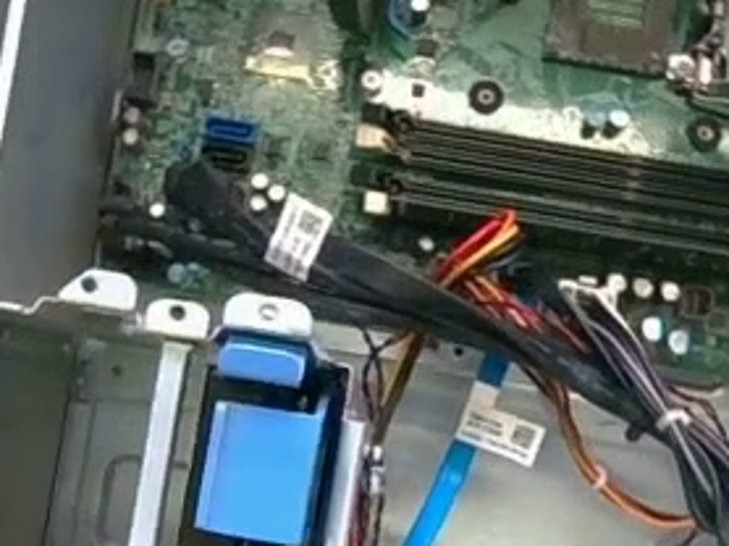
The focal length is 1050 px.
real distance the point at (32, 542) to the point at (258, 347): 17.3 cm
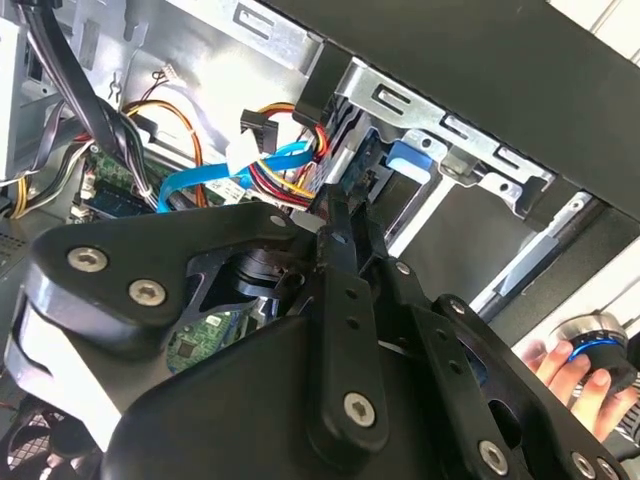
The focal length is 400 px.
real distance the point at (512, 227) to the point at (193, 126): 23.2 cm
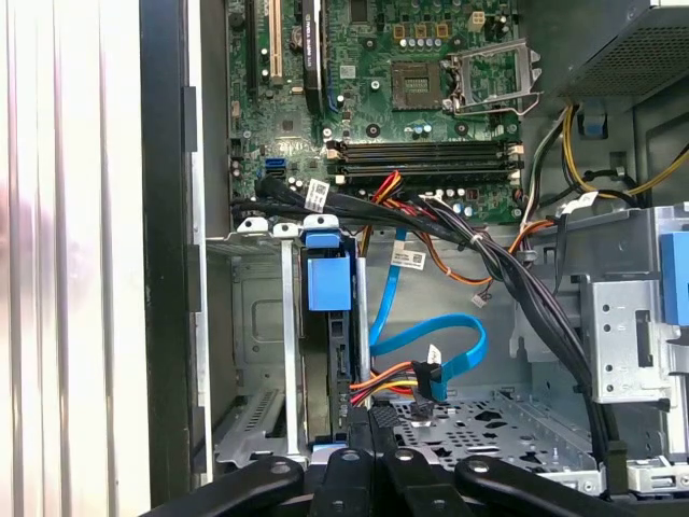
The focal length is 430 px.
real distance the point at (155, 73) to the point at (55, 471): 35.2 cm
